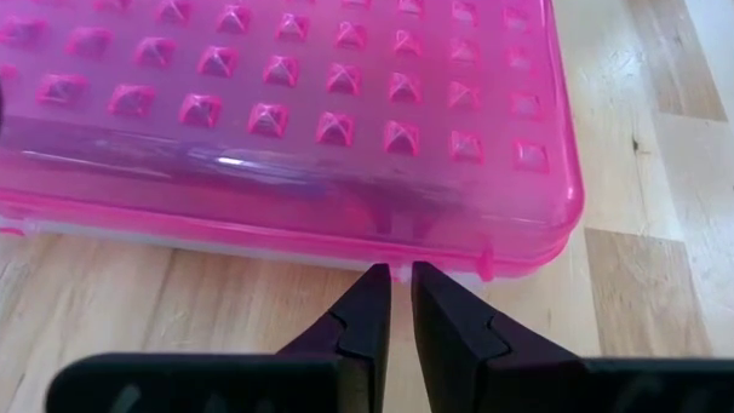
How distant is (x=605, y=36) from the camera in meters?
0.227

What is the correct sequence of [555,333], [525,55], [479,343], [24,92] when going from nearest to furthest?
[479,343] → [24,92] → [525,55] → [555,333]

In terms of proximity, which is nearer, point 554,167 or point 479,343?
point 479,343

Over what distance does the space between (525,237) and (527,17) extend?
0.253 ft

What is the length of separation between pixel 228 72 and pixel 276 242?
0.157 feet

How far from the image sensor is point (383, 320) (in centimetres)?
7.3

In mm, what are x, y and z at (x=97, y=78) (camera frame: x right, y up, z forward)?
(-69, 33, 100)

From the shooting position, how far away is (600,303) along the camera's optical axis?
154mm

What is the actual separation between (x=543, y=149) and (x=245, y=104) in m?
0.082

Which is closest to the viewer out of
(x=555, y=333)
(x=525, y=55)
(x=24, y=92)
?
(x=24, y=92)

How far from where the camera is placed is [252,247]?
10.8 centimetres

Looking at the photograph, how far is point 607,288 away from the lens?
0.157 m

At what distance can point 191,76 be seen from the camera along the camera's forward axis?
10.4 cm

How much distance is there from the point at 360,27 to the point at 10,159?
0.320 ft

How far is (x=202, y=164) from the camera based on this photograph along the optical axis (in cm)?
9.5

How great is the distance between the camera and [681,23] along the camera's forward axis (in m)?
0.239

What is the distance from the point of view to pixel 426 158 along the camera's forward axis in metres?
0.104

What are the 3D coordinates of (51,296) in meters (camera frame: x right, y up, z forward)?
(-0.109, -0.031, 0.133)

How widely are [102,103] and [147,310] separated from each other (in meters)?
0.074

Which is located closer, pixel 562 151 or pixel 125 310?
pixel 562 151

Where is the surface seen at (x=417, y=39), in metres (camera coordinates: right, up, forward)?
(0.015, 0.051, 0.121)

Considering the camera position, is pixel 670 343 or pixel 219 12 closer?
pixel 219 12

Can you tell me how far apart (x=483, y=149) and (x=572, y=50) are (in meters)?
0.157
